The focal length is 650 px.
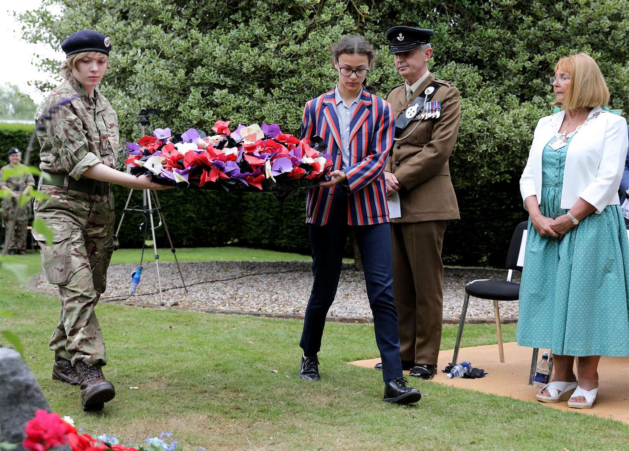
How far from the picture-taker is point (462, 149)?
9.27 m

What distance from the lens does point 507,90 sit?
9.77m

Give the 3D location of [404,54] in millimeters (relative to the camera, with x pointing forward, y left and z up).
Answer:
(4879, -674, 1275)

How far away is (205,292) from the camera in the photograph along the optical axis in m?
9.45

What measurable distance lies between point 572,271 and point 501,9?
22.2 ft

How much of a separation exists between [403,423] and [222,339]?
2813mm

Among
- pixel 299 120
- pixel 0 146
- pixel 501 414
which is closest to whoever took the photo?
pixel 501 414

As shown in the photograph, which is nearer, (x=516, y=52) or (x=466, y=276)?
(x=516, y=52)

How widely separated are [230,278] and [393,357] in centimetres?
733

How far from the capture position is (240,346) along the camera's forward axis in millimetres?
5805

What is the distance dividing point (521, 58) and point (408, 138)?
5281 millimetres

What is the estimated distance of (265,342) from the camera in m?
6.05

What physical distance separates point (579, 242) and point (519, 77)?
6.07 meters

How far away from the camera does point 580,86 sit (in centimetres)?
420

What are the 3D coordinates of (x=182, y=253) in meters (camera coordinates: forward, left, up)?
(16.78, 3.38, -0.72)

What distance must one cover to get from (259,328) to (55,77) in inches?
290

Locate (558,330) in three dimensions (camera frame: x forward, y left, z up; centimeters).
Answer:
(416, -156, -67)

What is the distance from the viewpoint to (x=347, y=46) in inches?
158

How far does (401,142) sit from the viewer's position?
16.7ft

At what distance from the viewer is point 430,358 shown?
491cm

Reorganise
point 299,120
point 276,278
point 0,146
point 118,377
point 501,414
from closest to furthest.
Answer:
point 501,414
point 118,377
point 299,120
point 276,278
point 0,146

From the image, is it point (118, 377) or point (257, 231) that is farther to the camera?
point (257, 231)

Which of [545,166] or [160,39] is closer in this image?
[545,166]
